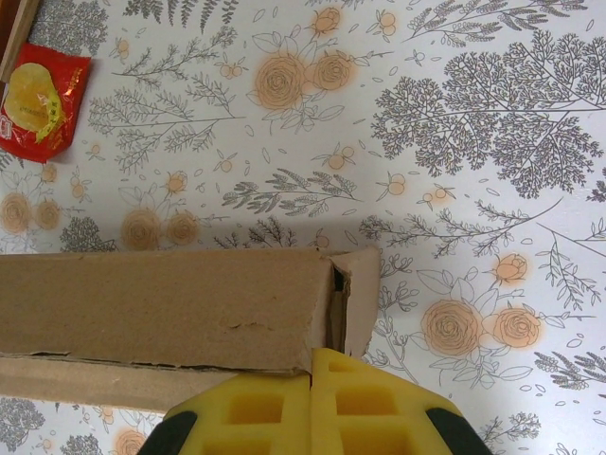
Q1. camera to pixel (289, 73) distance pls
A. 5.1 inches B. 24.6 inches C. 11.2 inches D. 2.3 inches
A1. C

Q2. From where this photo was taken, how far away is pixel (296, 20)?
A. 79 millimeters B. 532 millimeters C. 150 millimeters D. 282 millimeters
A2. D

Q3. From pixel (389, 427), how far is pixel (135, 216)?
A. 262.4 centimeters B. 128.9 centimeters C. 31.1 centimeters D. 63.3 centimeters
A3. C

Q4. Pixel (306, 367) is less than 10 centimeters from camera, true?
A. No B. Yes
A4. B

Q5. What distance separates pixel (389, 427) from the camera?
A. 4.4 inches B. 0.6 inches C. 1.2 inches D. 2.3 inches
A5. D

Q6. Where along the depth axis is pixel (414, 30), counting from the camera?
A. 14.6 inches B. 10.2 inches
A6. B

